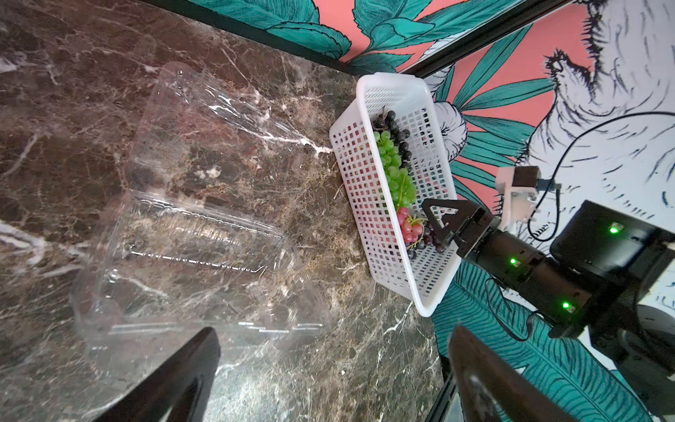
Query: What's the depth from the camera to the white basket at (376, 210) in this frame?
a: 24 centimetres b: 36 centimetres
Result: b
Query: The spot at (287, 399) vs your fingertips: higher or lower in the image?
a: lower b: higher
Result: a
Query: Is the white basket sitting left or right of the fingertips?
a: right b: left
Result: a
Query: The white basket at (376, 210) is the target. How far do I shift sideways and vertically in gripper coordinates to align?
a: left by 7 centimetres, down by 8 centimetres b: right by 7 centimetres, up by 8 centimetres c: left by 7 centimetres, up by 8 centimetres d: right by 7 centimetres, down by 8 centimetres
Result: d
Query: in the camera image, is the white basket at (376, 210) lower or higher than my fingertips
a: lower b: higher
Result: b
